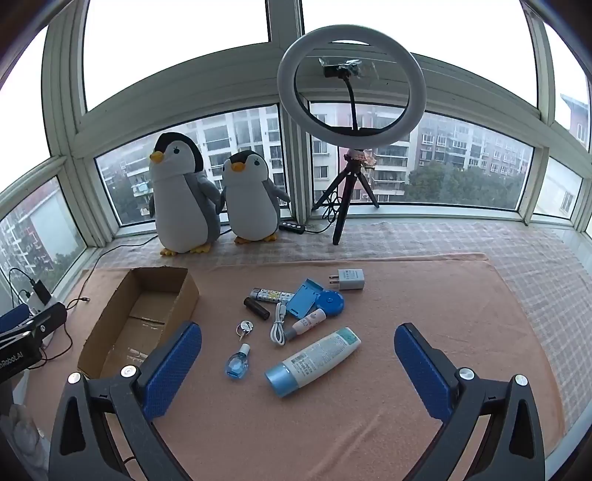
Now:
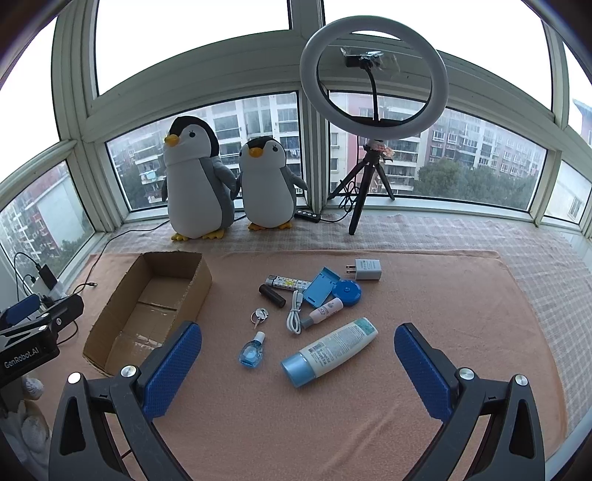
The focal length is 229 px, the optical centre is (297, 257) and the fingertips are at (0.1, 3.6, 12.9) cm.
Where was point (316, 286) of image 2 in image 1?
[299, 298]
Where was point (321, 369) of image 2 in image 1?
[304, 379]
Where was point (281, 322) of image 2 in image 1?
[265, 334]
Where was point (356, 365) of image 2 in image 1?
[339, 374]
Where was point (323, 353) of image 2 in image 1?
[305, 363]
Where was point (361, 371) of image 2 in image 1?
[344, 380]
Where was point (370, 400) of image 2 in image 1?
[353, 407]
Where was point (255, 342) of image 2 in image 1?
[241, 353]
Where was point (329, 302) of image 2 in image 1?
[312, 313]
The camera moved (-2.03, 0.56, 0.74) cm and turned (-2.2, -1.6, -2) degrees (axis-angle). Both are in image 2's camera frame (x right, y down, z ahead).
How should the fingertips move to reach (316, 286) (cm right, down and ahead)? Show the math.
Match in image 1: (299, 298)
Lens distortion: small
Without the rotation = (299, 298) rotated by (2.2, 1.6, 2) degrees = (304, 289)
Parallax in x = 304 - 316 = -12 px
Pixels from centre = 304 - 297 = 7 px
Depth = (focal length · move right - pixels from centre · move ahead) / parallax = (229 · (-2.03) - 7 · 0.74) / (-12) = (-464.87 - 5.18) / (-12) = -470.05 / (-12) = 39.2 cm
Right of the camera = (x - centre x) · depth / focal length = (316 - 297) · 39.2 / 229 = 3.3 cm
Down from the camera = (y - centre y) · depth / focal length = (286 - 257) · 39.2 / 229 = 5.0 cm
From the fingertips = (right, down, depth) - fingertips = (3.3, 5.0, 39.2) - (0.1, 3.6, 12.9) = (3.2, 1.4, 26.3) cm
Would closing now pinch that exact spot? no
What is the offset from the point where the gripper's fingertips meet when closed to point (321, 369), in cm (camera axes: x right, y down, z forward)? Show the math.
Match in image 1: (304, 379)
Lens distortion: too large to triangulate
Depth by eye ≈ 26.4 cm
Right of the camera ≈ 3.1 cm
Down from the camera ≈ 14.2 cm
From the fingertips = (right, down, depth) - fingertips = (3.1, 14.2, 26.4) - (0.1, 3.6, 12.9) = (3.0, 10.6, 13.5) cm
Would closing now pinch that exact spot? no
